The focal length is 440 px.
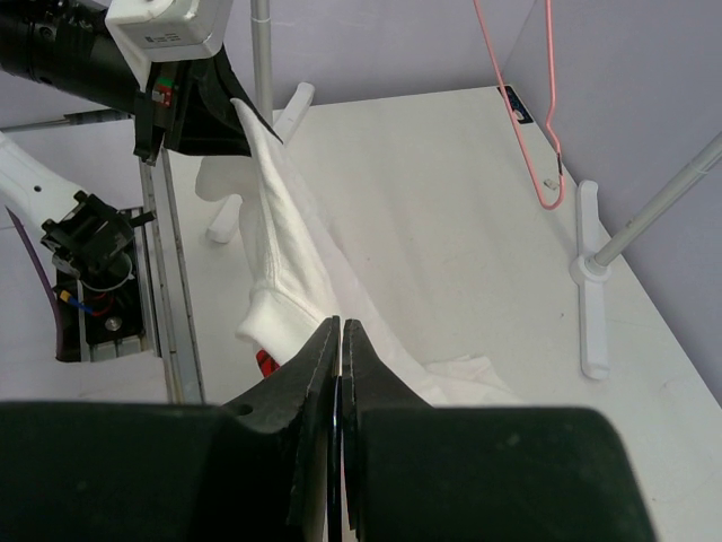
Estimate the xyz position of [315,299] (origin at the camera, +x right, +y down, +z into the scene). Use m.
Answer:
(-0.019, 0.009, 0.184)

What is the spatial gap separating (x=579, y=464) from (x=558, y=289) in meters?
0.732

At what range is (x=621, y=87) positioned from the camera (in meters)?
0.696

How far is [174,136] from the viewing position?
0.988ft

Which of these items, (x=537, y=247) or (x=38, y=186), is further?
(x=537, y=247)

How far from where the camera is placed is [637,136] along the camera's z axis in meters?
0.689

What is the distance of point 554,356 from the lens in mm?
643

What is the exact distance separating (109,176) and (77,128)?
12.2 cm

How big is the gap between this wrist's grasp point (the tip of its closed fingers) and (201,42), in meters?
0.159

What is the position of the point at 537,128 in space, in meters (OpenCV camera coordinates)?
(0.352, -0.299, 0.877)

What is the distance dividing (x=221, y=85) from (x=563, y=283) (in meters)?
0.606

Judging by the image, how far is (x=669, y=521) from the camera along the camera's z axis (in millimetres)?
554

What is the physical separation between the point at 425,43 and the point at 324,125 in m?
0.248

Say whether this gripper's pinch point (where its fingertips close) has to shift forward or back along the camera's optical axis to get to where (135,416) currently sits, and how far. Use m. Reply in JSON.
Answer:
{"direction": "back", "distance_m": 0.116}

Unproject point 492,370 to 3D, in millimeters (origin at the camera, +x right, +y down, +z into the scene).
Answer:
(184, 131, 620)

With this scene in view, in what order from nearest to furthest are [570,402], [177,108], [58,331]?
[177,108] → [58,331] → [570,402]

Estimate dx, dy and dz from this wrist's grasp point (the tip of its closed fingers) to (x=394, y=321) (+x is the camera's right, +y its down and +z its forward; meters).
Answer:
(0.054, 0.046, 0.487)

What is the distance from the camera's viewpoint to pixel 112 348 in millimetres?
564

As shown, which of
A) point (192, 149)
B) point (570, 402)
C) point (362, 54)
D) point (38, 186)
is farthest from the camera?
point (362, 54)

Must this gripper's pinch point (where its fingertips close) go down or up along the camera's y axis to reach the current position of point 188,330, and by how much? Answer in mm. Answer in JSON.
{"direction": "down", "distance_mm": 54}

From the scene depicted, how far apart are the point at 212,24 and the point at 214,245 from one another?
0.476 m

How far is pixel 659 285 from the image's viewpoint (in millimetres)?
705

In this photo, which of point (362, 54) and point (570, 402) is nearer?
point (570, 402)

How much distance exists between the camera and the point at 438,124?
845mm

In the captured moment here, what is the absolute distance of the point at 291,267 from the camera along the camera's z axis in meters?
0.191

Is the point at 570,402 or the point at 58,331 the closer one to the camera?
the point at 58,331

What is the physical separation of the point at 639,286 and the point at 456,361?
0.358 m
